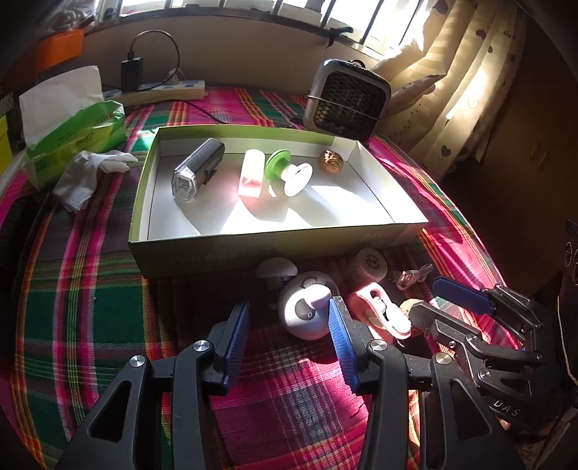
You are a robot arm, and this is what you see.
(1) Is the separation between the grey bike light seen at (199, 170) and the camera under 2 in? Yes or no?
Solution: no
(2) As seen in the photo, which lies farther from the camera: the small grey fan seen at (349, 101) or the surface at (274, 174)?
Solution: small grey fan seen at (349, 101)
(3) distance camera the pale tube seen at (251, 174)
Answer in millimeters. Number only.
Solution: 173
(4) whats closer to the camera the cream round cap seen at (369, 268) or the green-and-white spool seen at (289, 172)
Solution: cream round cap
